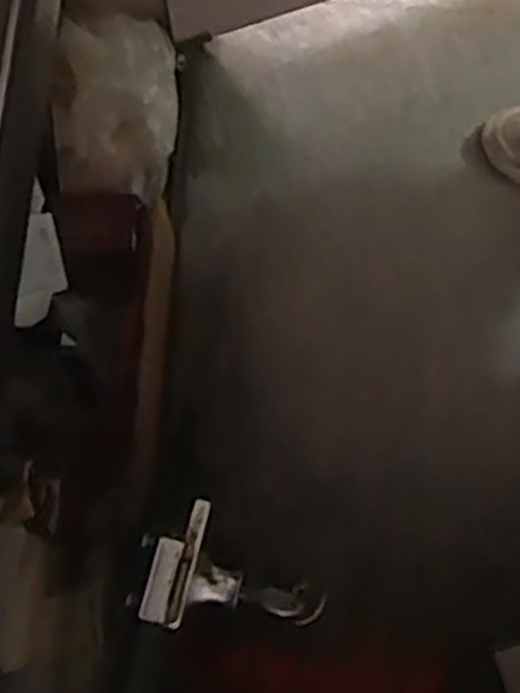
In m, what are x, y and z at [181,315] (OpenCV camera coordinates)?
(-0.083, -0.034, 0.907)

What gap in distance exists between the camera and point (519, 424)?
895mm

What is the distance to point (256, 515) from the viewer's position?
86.4 cm

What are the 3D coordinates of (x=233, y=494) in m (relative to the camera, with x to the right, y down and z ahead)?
(-0.026, 0.147, 0.872)

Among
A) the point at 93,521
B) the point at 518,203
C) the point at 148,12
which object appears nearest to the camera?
the point at 93,521

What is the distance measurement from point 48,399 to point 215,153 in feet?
1.089

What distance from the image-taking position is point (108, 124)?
82.3 cm

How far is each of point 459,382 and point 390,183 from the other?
235 mm

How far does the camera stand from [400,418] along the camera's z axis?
0.903 metres

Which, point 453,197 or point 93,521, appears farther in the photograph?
point 453,197

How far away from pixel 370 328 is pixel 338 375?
0.064 meters

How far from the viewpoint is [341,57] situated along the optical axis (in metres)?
0.940

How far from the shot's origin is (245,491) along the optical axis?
0.875 meters

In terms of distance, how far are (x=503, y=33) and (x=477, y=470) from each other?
50.6 centimetres

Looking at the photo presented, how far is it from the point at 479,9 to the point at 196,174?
0.392 metres

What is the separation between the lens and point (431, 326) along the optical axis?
93.2cm

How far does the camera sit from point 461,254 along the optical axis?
938 mm

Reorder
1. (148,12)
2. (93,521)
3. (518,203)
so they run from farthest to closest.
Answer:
1. (518,203)
2. (148,12)
3. (93,521)

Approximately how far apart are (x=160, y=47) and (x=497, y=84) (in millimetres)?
423

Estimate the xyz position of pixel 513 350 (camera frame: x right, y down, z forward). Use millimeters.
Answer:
(279, 4, 920)

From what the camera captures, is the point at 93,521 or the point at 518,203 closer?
the point at 93,521

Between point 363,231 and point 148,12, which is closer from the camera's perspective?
point 148,12

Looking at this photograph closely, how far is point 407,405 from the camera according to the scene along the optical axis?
90.7cm
